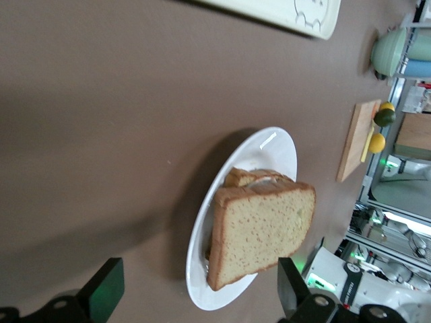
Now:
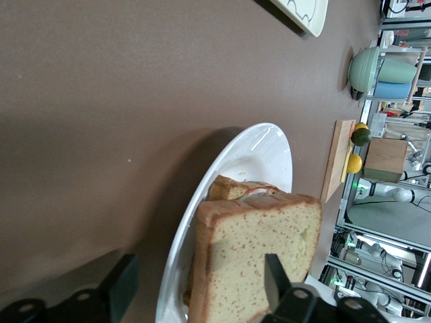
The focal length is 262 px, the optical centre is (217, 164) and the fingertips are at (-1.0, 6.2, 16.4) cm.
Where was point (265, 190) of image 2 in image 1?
[270, 177]
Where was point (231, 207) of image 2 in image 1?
[239, 193]
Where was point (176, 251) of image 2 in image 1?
[200, 222]
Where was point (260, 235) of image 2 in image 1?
[261, 213]
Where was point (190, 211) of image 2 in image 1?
[209, 196]
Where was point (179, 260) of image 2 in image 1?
[202, 228]
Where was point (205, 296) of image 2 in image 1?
[219, 253]
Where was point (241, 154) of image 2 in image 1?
[252, 150]
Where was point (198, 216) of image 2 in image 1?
[215, 198]
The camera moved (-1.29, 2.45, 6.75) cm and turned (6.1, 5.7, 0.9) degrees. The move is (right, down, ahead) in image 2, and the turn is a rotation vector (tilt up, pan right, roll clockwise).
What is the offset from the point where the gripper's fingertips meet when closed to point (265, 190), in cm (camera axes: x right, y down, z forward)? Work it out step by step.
Match in image 1: (270, 177)
Lens distortion: small
With the camera's turn undone = (270, 177) rotated by (-6.1, -5.7, -0.9) degrees = (244, 204)
Parallax in x = 244 − 265 = -21 px
Pixels from centre = 244 − 217 = 27 px
Depth = (focal length × move right − pixels from centre × move ahead) / parallax = (262 × (-1.29) − 27 × 6.75) / (-21) = (-337.98 − 182.25) / (-21) = -520.23 / (-21) = 24.8 cm
Right of the camera = (x − centre x) × depth / focal length = (265 − 217) × 24.8 / 262 = 4.5 cm
Down from the camera = (y − centre y) × depth / focal length = (190 − 164) × 24.8 / 262 = 2.5 cm
Offset = (right, down, depth) − fingertips = (4.5, 2.5, 24.8) − (-1.0, 6.2, 16.4) = (5.5, -3.7, 8.4) cm
Between the fingers? no
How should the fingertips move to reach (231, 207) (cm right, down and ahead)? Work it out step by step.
Match in image 1: (239, 193)
Lens distortion: small
With the camera's turn undone = (239, 193) rotated by (-6.1, -5.7, -0.9) degrees = (214, 221)
Parallax in x = 214 − 231 = -17 px
Pixels from centre = 214 − 217 = -3 px
Depth = (focal length × move right − pixels from centre × move ahead) / parallax = (262 × (-1.29) − (-3) × 6.75) / (-17) = (-337.98 − (-20.25)) / (-17) = -317.73 / (-17) = 18.7 cm
Right of the camera = (x − centre x) × depth / focal length = (231 − 217) × 18.7 / 262 = 1.0 cm
Down from the camera = (y − centre y) × depth / focal length = (207 − 164) × 18.7 / 262 = 3.1 cm
Offset = (right, down, depth) − fingertips = (1.0, 3.1, 18.7) − (-1.0, 6.2, 16.4) = (2.0, -3.1, 2.3) cm
Between the fingers? no
